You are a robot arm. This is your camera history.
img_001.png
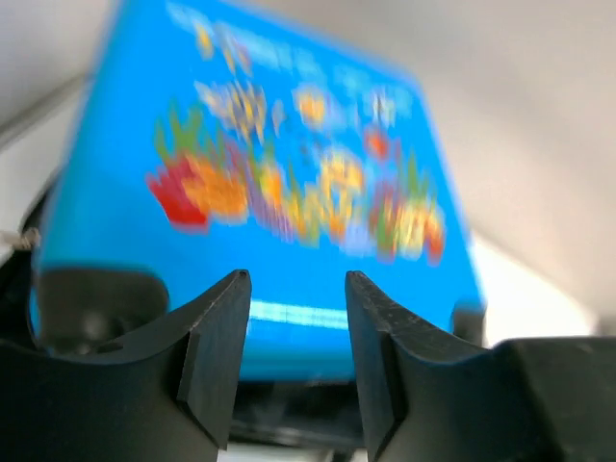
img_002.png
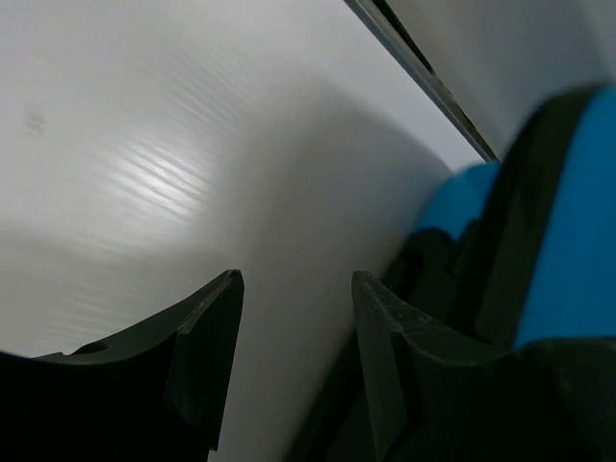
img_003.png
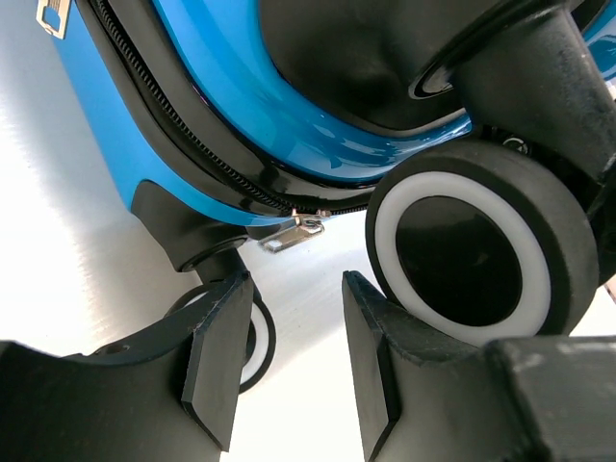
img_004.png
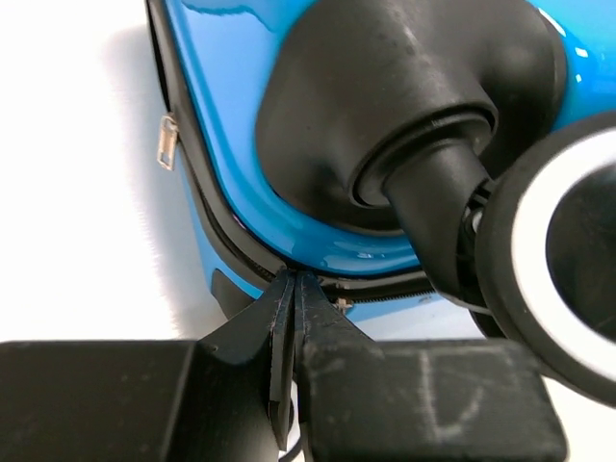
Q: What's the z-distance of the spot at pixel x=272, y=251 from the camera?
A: The depth of the spot at pixel x=272, y=251 is 5.9 in.
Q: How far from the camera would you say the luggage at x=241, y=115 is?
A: The luggage at x=241, y=115 appears at a camera distance of 5.2 in.
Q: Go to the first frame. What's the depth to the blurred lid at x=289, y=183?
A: The estimated depth of the blurred lid at x=289, y=183 from the camera is 11.9 in.
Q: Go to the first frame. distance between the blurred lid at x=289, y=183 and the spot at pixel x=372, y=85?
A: Going straight from the blurred lid at x=289, y=183 to the spot at pixel x=372, y=85 covers 8.2 in.
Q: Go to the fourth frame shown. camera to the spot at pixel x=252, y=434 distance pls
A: Looking through the camera, the spot at pixel x=252, y=434 is about 2.6 in away.
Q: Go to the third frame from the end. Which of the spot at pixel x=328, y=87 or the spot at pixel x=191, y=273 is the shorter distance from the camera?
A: Checking the spot at pixel x=328, y=87 against the spot at pixel x=191, y=273, the one with less depth is the spot at pixel x=191, y=273.
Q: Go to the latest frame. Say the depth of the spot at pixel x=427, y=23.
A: The camera depth at the spot at pixel x=427, y=23 is 3.6 in.
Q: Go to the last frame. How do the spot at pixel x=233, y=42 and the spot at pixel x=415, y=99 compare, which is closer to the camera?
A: Of the spot at pixel x=233, y=42 and the spot at pixel x=415, y=99, the camera is closer to the spot at pixel x=415, y=99.
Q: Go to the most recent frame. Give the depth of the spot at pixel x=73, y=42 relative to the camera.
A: The distance between the lens and the spot at pixel x=73, y=42 is 14.0 in.
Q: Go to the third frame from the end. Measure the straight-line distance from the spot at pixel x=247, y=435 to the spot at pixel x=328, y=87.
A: The straight-line distance between the spot at pixel x=247, y=435 and the spot at pixel x=328, y=87 is 8.5 in.
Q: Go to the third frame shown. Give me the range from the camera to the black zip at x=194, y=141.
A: Seen from the camera, the black zip at x=194, y=141 lies at a depth of 4.7 in.
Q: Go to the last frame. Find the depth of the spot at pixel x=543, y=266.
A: The spot at pixel x=543, y=266 lies at roughly 2.7 in from the camera.
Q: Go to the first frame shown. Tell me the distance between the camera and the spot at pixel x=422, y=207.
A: From the look of it, the spot at pixel x=422, y=207 is 14.9 in from the camera.
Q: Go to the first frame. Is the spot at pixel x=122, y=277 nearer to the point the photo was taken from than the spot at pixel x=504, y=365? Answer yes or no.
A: no
